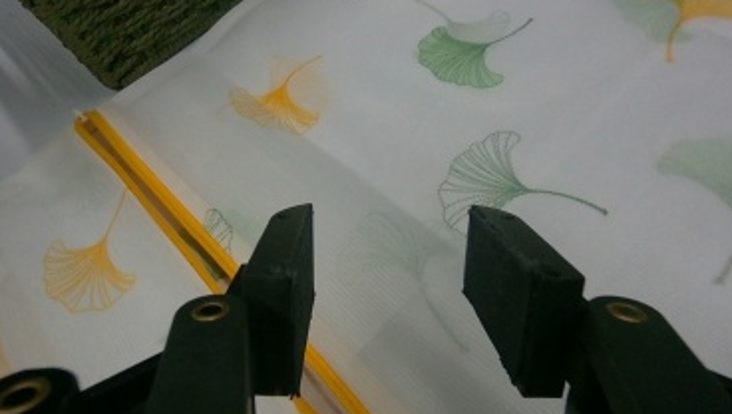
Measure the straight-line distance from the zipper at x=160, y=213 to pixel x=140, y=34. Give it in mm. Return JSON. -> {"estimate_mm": 119}
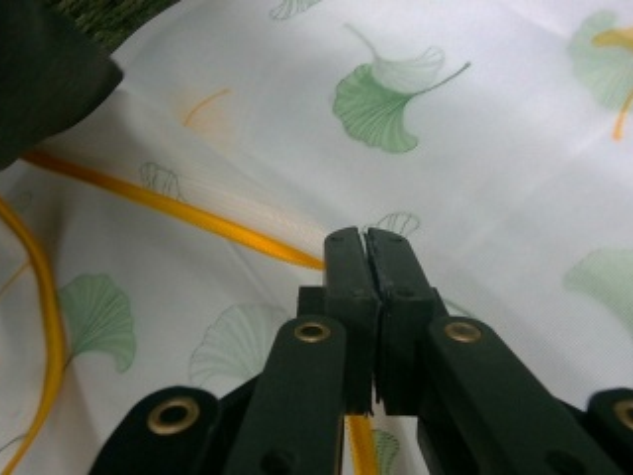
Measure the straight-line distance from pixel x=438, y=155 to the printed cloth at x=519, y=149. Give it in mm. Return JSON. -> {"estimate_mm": 31}
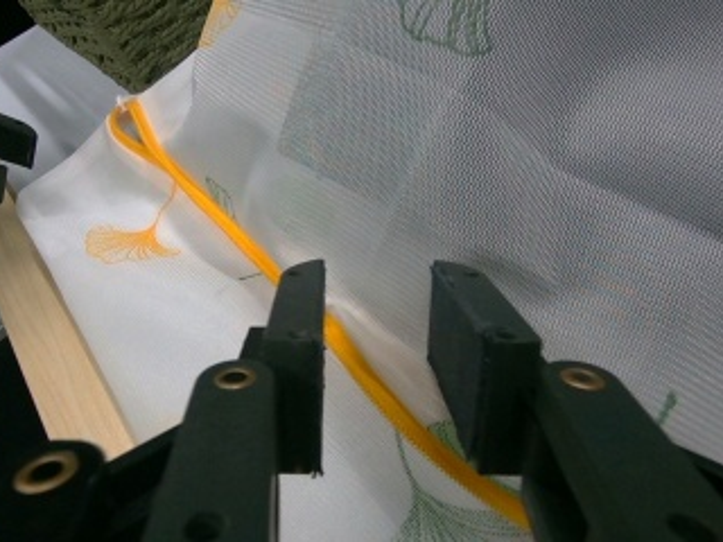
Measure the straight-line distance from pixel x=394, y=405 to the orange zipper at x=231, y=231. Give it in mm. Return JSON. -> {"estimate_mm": 100}
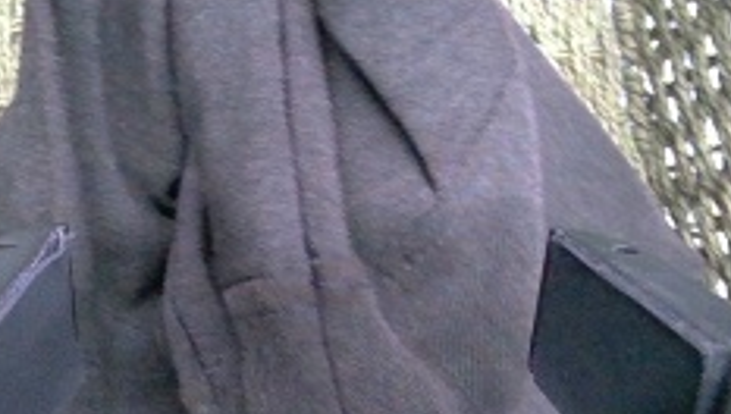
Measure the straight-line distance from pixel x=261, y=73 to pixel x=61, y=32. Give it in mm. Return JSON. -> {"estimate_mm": 43}
